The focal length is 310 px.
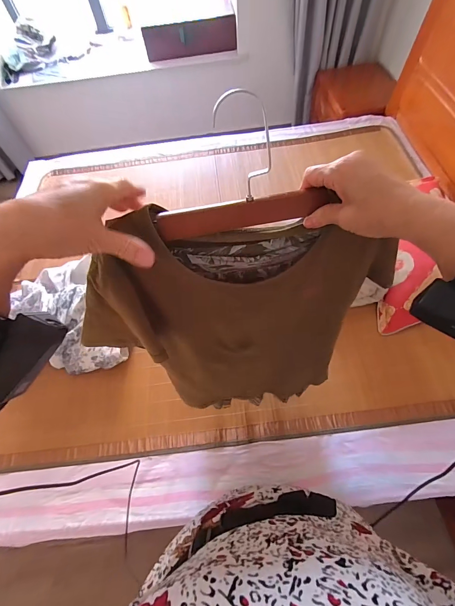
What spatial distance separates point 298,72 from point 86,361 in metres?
2.106

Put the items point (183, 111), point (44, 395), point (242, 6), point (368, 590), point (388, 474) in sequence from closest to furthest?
point (368, 590) < point (388, 474) < point (44, 395) < point (242, 6) < point (183, 111)

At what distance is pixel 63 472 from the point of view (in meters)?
0.923

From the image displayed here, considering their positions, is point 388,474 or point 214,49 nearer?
point 388,474

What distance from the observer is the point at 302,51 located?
6.022 ft

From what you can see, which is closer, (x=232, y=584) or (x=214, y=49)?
(x=232, y=584)

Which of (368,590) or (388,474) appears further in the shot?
(388,474)

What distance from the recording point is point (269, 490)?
1.368 ft

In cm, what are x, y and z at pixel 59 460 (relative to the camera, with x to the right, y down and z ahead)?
(-51.8, 48.5, 95.3)

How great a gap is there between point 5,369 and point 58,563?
1.495 m

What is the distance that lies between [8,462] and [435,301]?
3.988 feet

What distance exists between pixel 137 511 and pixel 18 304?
0.837 metres

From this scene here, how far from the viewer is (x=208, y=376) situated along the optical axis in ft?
2.200

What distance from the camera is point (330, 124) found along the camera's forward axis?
5.563ft

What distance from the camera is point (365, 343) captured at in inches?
41.60

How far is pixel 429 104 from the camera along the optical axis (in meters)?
1.397

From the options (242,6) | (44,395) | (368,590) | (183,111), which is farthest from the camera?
(183,111)

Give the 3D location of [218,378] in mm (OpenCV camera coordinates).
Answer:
(-21, 170, 695)

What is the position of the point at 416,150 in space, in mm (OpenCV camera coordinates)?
(937, -758, 1529)

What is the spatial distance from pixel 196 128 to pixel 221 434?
91.88 inches

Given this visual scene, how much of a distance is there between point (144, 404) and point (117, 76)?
239.5cm

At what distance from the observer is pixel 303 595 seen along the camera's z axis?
0.717 ft

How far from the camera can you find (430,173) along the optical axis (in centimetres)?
140.7
